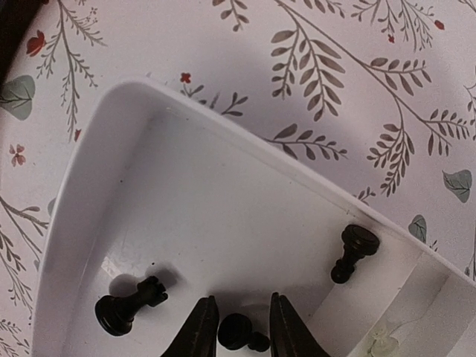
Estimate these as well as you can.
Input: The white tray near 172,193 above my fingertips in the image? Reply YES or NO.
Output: YES
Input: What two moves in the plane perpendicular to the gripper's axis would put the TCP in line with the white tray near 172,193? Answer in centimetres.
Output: left 2.5, then up 4.4
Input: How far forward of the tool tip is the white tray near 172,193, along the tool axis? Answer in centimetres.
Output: 1.5
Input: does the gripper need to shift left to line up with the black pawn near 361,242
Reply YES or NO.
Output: NO
